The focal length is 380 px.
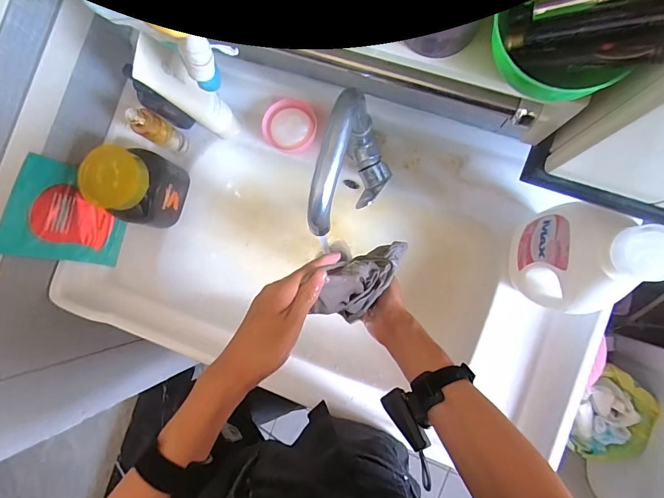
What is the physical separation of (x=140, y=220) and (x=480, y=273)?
21.07 inches

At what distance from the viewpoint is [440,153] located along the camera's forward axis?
1.927 feet

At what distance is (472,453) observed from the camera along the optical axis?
0.357 metres

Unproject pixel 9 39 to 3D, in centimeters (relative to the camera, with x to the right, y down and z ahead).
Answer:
(-38.6, -25.0, 45.9)

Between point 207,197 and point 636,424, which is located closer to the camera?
point 207,197

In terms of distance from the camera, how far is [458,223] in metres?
0.618

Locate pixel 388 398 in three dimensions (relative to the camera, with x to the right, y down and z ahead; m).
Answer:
(0.069, 0.180, 0.462)

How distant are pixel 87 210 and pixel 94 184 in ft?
0.371

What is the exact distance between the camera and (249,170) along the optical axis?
0.674 meters

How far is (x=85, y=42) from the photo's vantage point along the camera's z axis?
0.544 meters

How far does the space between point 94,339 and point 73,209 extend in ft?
0.976

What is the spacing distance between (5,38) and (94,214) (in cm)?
26.1

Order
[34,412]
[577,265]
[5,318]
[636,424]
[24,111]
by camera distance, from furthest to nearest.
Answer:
[636,424], [34,412], [5,318], [24,111], [577,265]

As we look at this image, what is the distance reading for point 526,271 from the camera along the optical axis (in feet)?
1.721

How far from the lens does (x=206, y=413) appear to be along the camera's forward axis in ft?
1.025

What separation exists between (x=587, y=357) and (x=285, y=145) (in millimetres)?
533

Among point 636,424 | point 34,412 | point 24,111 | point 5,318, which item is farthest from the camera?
point 636,424

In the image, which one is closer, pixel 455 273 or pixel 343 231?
pixel 455 273

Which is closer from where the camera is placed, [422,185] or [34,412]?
[422,185]

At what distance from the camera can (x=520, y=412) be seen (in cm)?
55.4

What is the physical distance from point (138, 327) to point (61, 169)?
0.904ft

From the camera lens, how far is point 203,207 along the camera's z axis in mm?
688

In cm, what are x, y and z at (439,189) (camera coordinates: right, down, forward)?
(17.1, -9.4, 60.7)
